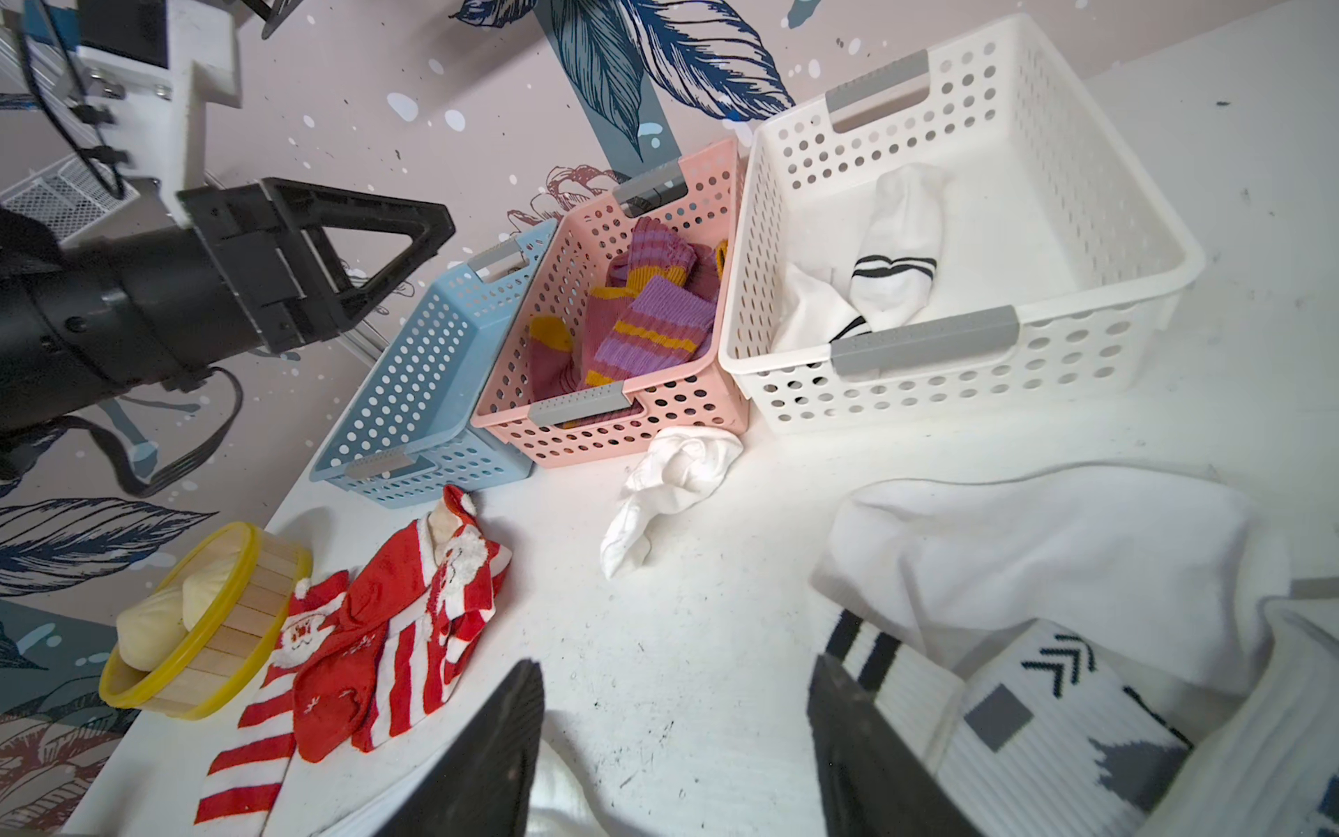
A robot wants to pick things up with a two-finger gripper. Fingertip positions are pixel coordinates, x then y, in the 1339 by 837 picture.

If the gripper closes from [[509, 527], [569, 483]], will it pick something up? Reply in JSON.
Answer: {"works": false, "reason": "misses"}

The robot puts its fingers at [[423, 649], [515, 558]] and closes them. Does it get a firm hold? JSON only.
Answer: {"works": true}

